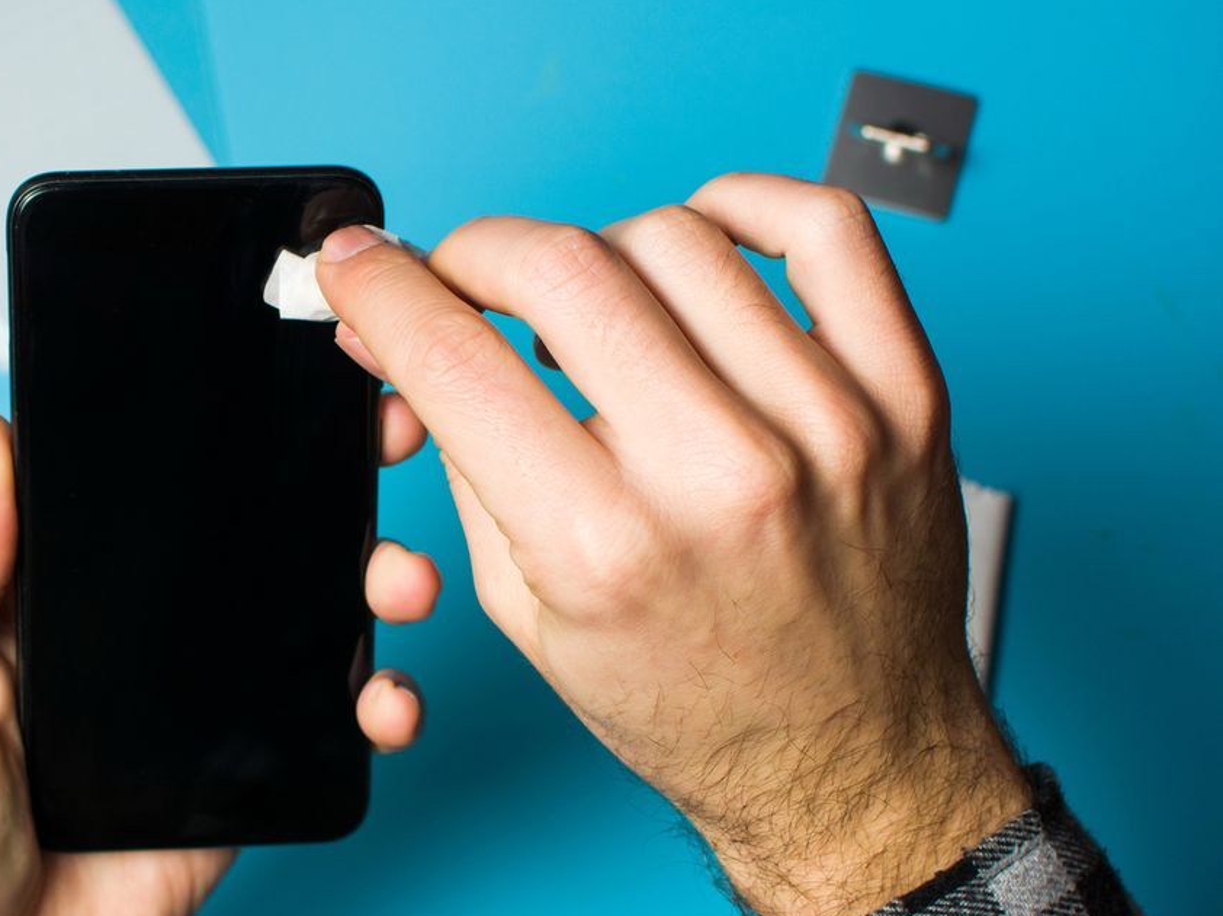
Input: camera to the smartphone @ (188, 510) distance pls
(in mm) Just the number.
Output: 446
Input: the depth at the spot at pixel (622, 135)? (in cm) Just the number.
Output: 58
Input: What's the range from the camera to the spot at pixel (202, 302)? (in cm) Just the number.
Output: 43
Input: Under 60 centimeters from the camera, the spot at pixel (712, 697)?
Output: Yep.
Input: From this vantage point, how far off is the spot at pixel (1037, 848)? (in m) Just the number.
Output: 0.40
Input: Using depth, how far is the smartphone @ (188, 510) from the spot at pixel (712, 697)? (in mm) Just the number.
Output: 127
